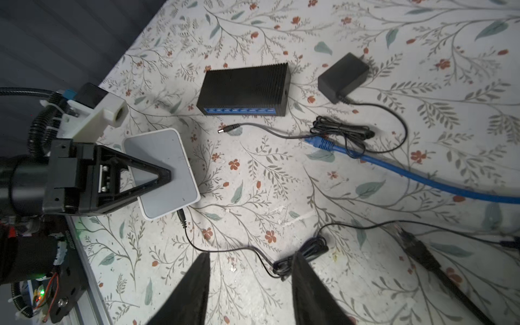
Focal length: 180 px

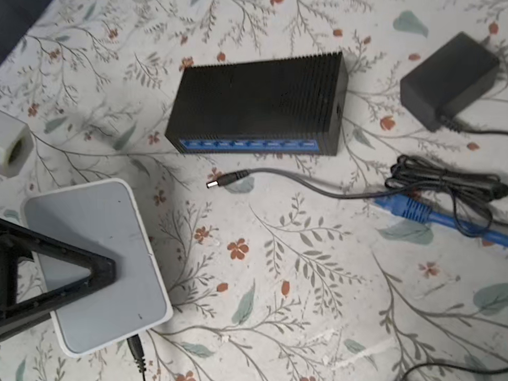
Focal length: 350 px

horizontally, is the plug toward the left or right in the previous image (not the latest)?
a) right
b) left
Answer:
a
